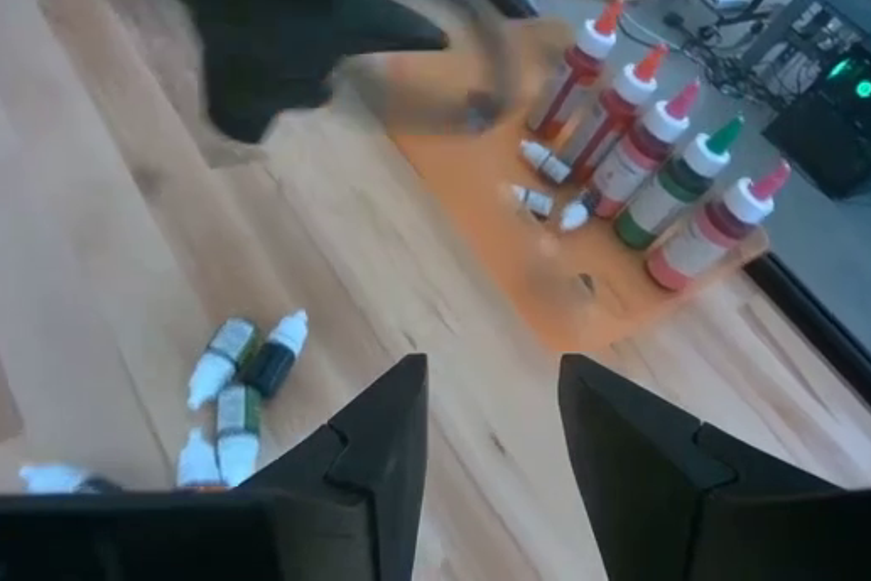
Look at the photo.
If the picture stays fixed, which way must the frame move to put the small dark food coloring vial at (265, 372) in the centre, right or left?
left

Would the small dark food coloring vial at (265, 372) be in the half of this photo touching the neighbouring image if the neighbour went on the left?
yes

